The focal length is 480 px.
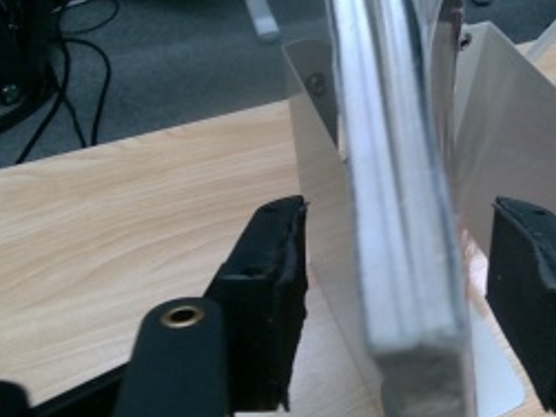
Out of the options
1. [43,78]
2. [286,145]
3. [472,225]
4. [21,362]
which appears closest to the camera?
[472,225]

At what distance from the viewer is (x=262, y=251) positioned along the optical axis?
8.2 cm

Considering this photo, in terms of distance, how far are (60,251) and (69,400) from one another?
1.029 feet

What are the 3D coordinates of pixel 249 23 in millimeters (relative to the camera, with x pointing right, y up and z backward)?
(-88, 601, -1594)

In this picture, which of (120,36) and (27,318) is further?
(120,36)

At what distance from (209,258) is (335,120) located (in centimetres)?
15.1

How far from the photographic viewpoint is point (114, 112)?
140.8 centimetres

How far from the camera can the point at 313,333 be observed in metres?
0.299

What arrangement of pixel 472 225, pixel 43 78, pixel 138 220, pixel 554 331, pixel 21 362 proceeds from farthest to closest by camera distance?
pixel 43 78 → pixel 138 220 → pixel 21 362 → pixel 472 225 → pixel 554 331

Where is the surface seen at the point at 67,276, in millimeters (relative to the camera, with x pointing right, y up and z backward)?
(-138, -45, -345)

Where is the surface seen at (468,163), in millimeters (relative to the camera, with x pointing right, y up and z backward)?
(110, 26, -266)

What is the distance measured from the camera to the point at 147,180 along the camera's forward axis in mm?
387

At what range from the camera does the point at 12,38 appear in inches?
53.24

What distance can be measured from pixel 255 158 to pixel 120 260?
0.124m

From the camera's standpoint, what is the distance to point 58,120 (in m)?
1.403

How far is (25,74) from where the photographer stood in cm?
141.2

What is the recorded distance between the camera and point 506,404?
0.258 meters

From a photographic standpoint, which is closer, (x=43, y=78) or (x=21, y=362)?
(x=21, y=362)

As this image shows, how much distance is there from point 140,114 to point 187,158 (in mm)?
1059

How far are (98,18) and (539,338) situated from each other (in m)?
1.836

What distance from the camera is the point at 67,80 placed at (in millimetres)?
1504

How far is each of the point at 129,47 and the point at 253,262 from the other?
5.384 ft

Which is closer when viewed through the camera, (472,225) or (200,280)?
(472,225)
